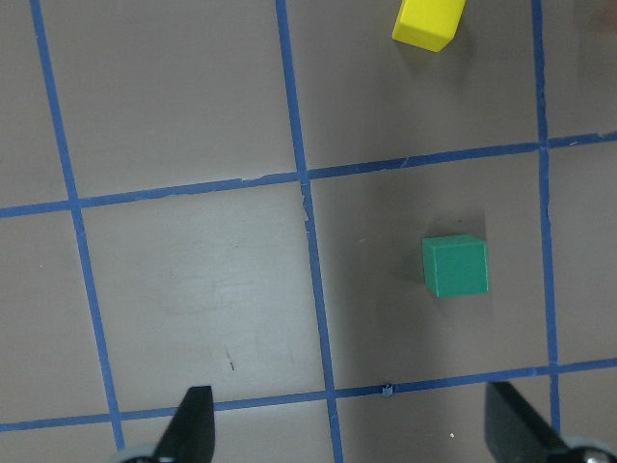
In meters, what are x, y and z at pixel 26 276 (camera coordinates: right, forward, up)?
(-0.306, 0.475, -0.049)

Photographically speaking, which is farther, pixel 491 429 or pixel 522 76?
pixel 522 76

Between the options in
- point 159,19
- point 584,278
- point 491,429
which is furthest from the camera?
point 584,278

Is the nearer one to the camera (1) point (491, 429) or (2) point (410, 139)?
(1) point (491, 429)

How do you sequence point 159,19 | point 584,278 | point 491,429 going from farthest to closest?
point 584,278, point 159,19, point 491,429

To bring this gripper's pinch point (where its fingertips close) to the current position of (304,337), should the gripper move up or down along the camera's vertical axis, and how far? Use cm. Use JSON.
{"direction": "down", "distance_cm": 5.6}

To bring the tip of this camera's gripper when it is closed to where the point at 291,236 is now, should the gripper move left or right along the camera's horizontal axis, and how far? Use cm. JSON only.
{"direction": "left", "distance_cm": 3.4}

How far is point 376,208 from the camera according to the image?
458 mm

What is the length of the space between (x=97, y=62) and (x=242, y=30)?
0.148 metres

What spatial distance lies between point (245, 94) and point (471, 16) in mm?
232

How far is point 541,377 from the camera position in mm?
480

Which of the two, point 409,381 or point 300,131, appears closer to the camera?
point 300,131

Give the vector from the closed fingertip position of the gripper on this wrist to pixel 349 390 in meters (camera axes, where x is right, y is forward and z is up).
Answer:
(0.028, 0.327, -0.116)

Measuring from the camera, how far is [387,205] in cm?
45.8

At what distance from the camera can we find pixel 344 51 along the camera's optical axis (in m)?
0.437

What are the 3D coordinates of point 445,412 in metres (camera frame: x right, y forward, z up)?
(0.146, 0.488, -0.199)

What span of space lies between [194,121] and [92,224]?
0.153 meters

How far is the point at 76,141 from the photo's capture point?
45.4 centimetres

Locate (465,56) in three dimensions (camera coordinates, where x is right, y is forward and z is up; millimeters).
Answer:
(149, 435, 170)

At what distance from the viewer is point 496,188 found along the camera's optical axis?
45.3 centimetres

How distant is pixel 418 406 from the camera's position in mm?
488

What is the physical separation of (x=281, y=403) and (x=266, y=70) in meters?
0.352

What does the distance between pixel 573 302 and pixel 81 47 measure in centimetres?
56.6

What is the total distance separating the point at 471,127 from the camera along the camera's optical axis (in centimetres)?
44.5

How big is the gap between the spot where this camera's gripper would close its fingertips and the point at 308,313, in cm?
31.7

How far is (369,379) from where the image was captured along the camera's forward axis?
1.590 ft

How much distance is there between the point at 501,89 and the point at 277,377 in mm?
378
